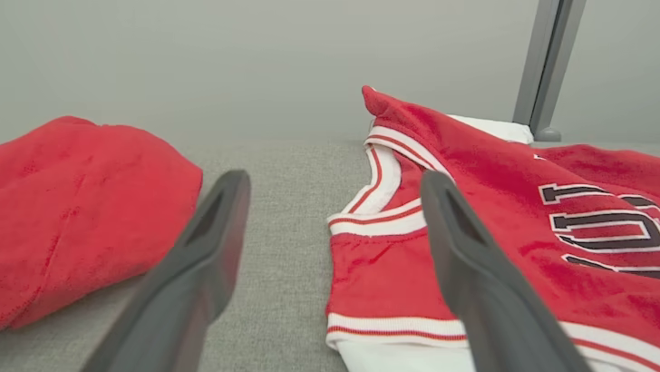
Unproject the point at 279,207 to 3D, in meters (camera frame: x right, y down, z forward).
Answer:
(-0.035, 0.015, 0.314)

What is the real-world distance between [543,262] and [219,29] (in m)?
0.54

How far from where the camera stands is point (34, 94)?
697 mm

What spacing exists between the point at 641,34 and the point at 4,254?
75.5cm

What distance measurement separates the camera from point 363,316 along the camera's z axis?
0.22 meters

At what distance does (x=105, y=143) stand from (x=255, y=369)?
16.2 cm

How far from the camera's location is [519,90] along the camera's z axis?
65.6 cm

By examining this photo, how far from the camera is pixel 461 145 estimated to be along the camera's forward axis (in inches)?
13.36

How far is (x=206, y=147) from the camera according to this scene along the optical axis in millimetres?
403

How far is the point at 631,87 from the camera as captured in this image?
64.4 centimetres

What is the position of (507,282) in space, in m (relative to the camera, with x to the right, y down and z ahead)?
(0.029, 0.016, 0.073)

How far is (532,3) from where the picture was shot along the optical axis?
586 mm

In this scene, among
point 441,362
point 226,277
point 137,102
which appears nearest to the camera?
point 226,277

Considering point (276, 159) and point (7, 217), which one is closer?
point (7, 217)

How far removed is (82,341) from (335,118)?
52.1 cm

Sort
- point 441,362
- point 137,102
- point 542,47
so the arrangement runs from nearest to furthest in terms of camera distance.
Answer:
point 441,362, point 542,47, point 137,102

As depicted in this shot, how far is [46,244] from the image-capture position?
0.709 feet

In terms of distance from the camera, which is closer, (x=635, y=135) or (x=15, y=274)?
(x=15, y=274)

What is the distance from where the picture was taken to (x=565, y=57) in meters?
0.63

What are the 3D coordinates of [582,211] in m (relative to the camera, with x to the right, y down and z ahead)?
(0.156, 0.016, 0.269)

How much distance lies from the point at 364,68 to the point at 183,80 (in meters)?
0.28

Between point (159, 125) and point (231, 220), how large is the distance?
0.68 metres

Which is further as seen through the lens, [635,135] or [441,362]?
[635,135]
